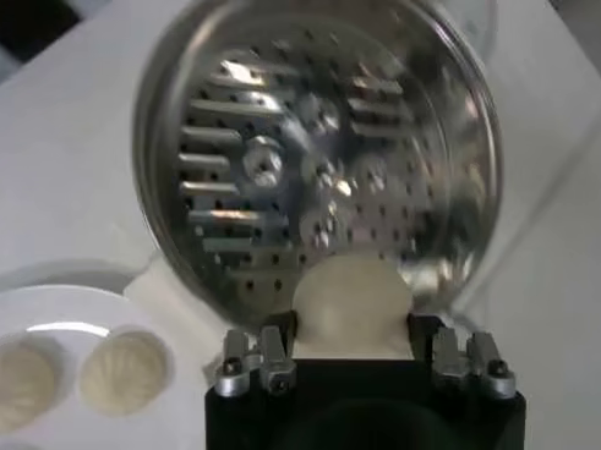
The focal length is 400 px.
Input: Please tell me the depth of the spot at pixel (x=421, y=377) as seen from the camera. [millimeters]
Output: 151 mm
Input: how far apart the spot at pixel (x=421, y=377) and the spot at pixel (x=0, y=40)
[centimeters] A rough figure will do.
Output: 52 cm
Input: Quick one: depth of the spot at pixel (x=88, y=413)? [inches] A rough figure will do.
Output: 18 in
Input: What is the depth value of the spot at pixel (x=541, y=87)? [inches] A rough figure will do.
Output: 24 in
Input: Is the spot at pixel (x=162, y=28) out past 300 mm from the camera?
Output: Yes
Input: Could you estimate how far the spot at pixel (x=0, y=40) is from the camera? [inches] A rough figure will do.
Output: 17 in
